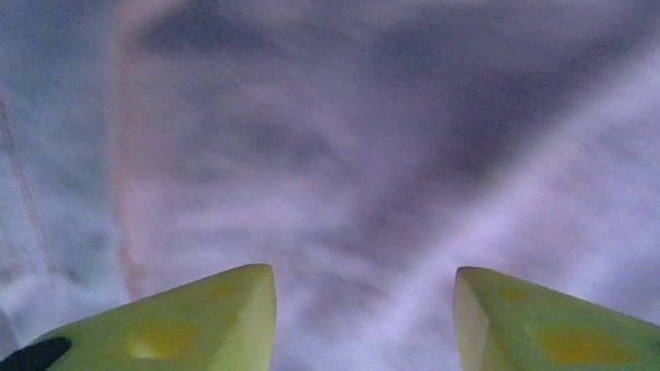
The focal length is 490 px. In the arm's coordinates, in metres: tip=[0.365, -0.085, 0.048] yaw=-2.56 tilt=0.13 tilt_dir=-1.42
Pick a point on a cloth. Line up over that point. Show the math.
Cloth: at (308, 49)
Spot straight below the gripper: (357, 201)
Error right in the picture ≈ -0.011 m
Error up in the picture ≈ 0.040 m
Picture right, in the arm's axes = (cos(yaw), sin(yaw)) = (cos(-2.56), sin(-2.56)) = (-0.836, -0.549)
Picture up, in the arm's axes = (-sin(yaw), cos(yaw)) = (0.549, -0.836)
Move = error right × picture right + error up × picture up = -0.011 × (-0.836, -0.549) + 0.040 × (0.549, -0.836) = (0.031, -0.027) m
Target = tip + move = (0.365, -0.085) + (0.031, -0.027) = (0.396, -0.112) m
Length of the move = √(0.031² + (-0.027)²) = 0.041 m
Lined up before the move (within 0.02 m)? 0.041 ≥ 0.02, so no
